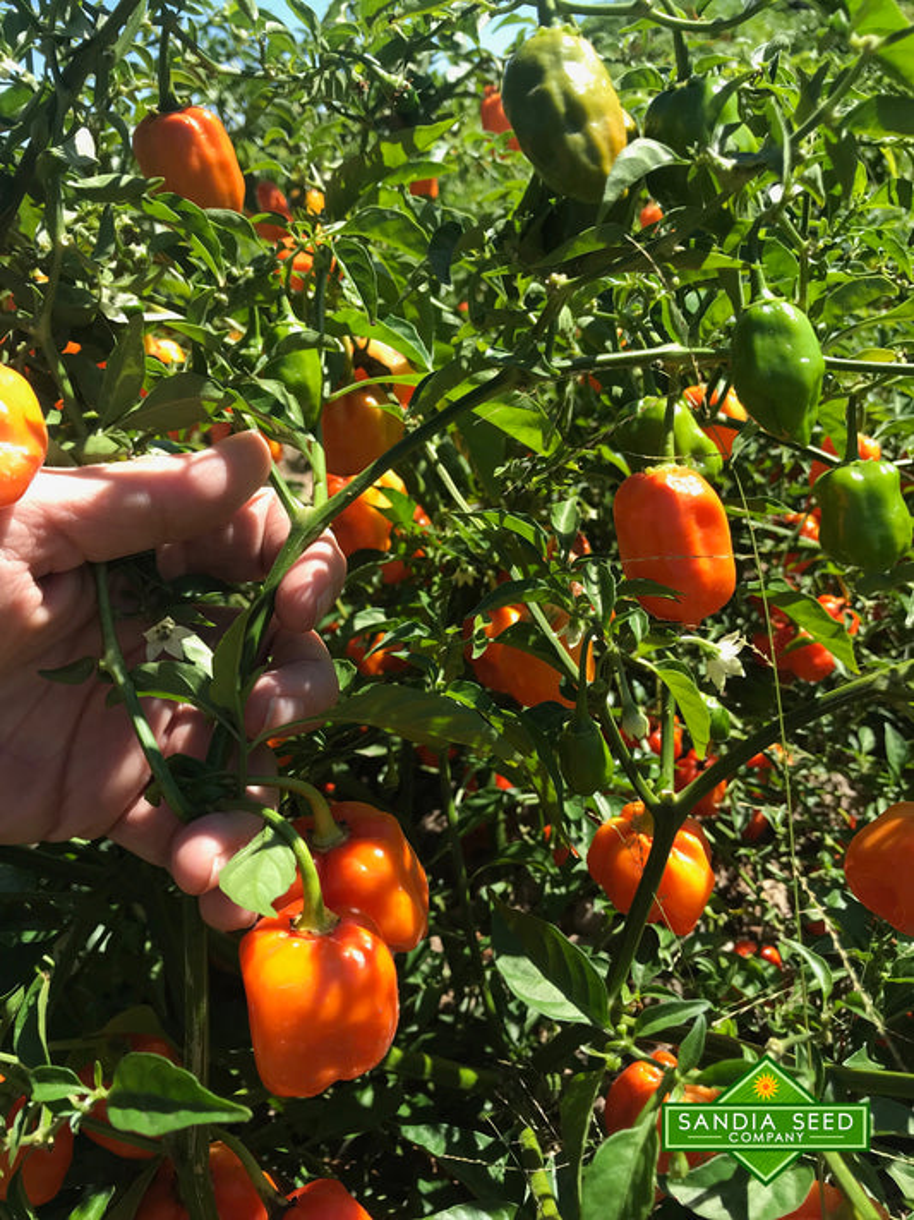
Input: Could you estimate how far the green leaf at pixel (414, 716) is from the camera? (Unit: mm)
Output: Estimated at 468 millimeters.
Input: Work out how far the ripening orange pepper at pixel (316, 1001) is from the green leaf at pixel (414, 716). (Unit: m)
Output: Somewhere around 0.084 meters.
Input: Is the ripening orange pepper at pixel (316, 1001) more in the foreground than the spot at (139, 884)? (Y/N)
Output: Y.
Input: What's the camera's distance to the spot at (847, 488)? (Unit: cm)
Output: Maybe 50.2 centimeters.
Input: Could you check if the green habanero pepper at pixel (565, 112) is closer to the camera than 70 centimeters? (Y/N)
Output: Y.
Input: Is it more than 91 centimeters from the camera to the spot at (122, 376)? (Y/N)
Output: N.
